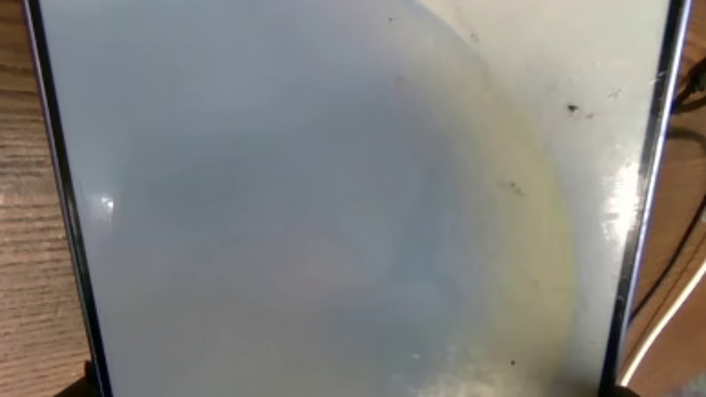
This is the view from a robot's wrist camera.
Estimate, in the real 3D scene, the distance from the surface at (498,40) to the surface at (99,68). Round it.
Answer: 5 cm.
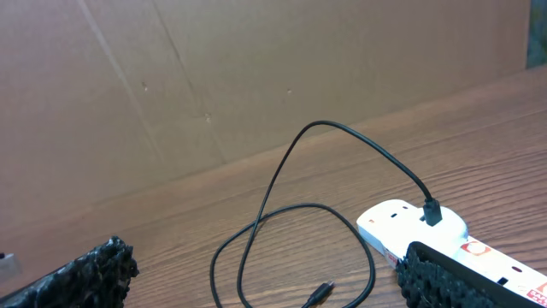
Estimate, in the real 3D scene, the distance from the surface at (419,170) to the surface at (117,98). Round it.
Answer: 61 cm.
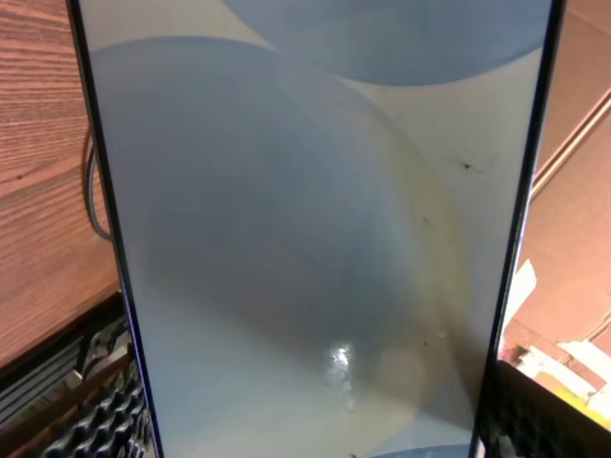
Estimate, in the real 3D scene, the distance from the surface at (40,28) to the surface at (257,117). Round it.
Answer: 21 cm.
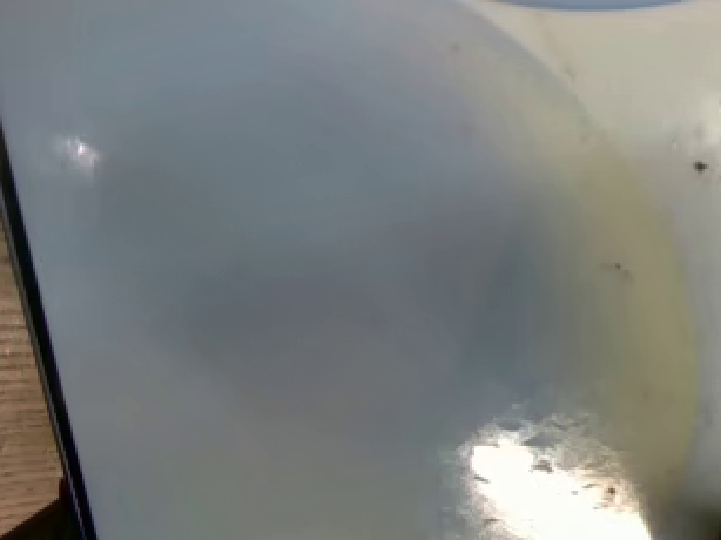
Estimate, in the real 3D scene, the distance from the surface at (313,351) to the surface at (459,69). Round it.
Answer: 3 cm.
